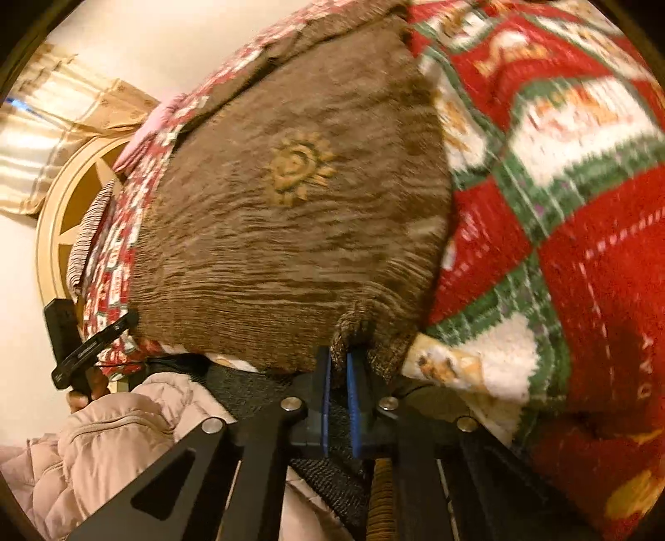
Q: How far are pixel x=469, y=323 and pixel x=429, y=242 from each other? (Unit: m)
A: 0.037 m.
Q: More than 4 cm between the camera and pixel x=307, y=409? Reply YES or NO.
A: YES.
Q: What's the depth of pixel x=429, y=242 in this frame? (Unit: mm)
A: 100 mm.
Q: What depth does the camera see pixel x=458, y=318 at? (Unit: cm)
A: 8.7 cm.
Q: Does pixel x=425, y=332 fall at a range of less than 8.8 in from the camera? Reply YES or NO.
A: YES.
